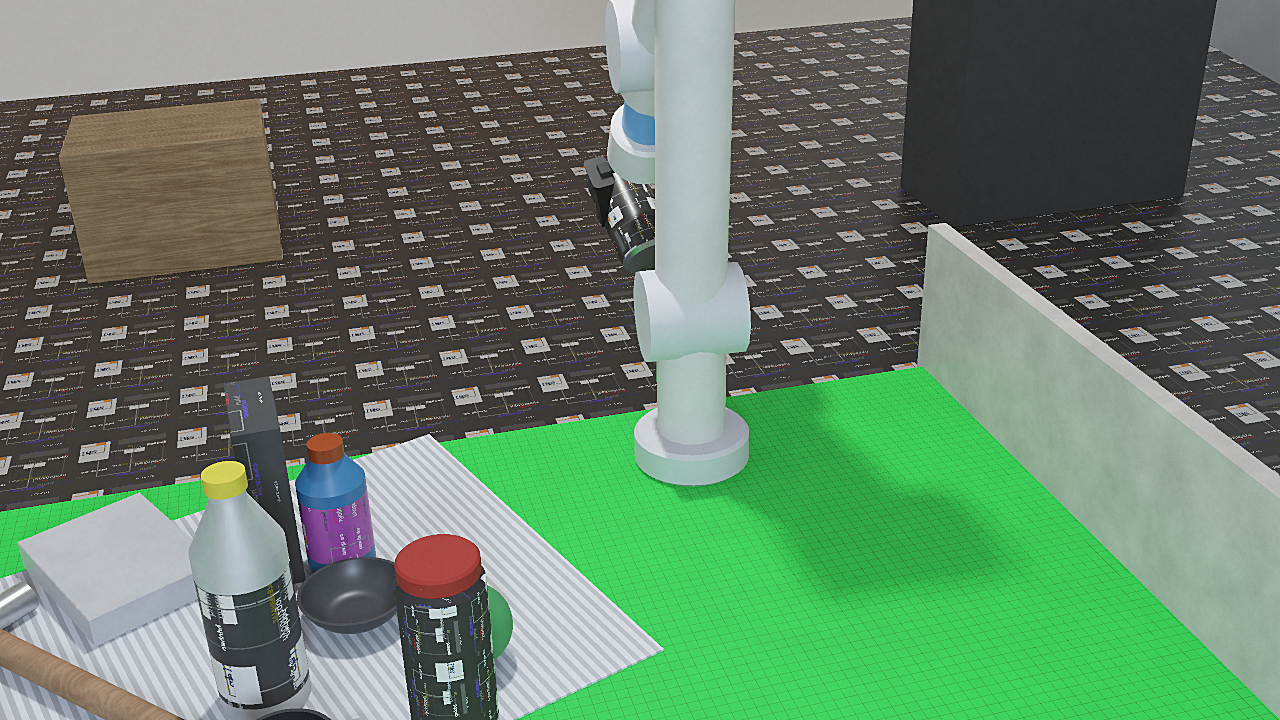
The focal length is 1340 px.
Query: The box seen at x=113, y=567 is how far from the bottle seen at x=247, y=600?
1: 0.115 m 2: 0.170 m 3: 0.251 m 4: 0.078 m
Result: 3
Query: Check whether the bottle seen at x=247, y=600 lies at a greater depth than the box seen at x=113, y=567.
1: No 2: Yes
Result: 1
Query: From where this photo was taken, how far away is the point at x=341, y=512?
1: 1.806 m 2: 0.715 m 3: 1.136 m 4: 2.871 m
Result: 3
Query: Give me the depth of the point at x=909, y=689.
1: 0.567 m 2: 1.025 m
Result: 2
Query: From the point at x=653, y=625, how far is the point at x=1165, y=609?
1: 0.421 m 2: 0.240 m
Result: 1
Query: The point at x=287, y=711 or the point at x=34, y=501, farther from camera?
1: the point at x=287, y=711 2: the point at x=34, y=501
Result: 2
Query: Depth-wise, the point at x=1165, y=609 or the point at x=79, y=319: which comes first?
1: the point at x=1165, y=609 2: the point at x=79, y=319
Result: 1
